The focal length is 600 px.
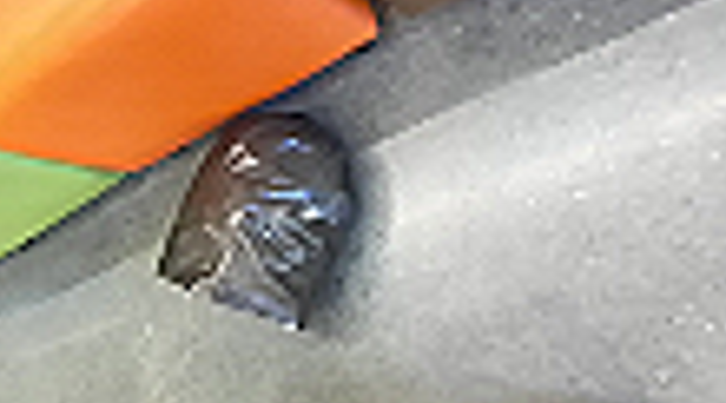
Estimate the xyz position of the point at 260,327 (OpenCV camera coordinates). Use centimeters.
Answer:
(-18.5, 22.7, 105.0)

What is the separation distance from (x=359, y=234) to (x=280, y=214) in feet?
0.533

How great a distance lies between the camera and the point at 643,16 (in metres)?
0.799

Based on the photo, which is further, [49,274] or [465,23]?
[49,274]

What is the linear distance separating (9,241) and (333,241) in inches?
33.46

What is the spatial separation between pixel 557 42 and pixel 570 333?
391mm

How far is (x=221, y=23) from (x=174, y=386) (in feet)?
2.403

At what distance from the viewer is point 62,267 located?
1396mm

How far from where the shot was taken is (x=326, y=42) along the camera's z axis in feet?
2.823

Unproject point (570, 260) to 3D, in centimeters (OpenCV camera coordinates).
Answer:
(27.0, 7.9, 80.1)

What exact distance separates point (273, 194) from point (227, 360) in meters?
0.397

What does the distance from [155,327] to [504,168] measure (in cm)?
77.6

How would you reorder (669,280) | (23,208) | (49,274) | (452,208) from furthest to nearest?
(49,274)
(23,208)
(452,208)
(669,280)

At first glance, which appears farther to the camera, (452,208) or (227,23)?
(452,208)

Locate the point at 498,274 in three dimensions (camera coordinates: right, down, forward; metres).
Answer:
(0.187, 0.103, 0.846)

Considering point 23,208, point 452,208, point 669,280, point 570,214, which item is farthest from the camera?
point 23,208

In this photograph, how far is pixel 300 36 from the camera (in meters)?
0.831

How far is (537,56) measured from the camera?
859 mm

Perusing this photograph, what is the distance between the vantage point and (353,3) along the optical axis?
83.2 centimetres

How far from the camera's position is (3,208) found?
1110 mm

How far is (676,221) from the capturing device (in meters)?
0.750

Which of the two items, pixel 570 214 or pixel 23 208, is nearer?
pixel 570 214

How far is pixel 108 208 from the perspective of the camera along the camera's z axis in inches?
52.32
